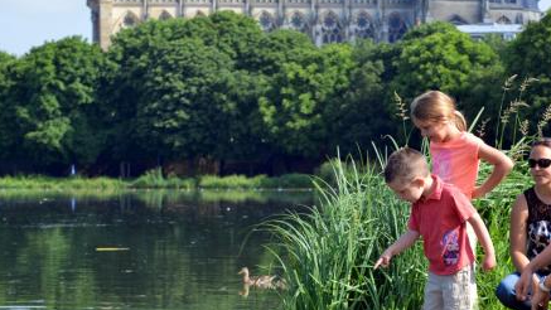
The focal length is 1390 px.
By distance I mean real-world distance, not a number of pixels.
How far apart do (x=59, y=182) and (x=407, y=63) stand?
20.0 metres

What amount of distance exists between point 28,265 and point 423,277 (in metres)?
13.2

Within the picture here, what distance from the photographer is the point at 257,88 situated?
77204 mm

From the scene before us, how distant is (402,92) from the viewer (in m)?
64.6

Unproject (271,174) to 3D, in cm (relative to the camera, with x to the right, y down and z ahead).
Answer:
(-21, 110, 7785)

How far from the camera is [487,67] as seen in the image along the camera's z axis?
6343cm

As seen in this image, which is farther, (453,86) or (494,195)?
(453,86)

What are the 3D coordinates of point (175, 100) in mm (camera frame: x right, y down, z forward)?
(-5549, -3057, 77596)

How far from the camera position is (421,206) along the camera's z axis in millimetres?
8210

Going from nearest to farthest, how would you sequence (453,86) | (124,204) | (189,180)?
(124,204)
(453,86)
(189,180)

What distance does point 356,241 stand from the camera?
34.6 feet

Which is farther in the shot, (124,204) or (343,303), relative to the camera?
(124,204)

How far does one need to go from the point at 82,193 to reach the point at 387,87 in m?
15.7

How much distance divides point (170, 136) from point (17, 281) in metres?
56.8

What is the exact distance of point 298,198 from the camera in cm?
5218

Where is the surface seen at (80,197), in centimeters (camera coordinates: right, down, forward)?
(-846, 183, 6042)

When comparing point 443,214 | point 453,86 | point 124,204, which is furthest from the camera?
point 453,86

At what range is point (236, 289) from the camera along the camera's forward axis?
718 inches

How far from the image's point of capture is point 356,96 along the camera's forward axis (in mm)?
69853

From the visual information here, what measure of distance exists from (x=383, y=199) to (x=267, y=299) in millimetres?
6197

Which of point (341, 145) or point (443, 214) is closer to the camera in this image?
point (443, 214)

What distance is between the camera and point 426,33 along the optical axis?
239 feet

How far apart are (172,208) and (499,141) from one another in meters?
35.5
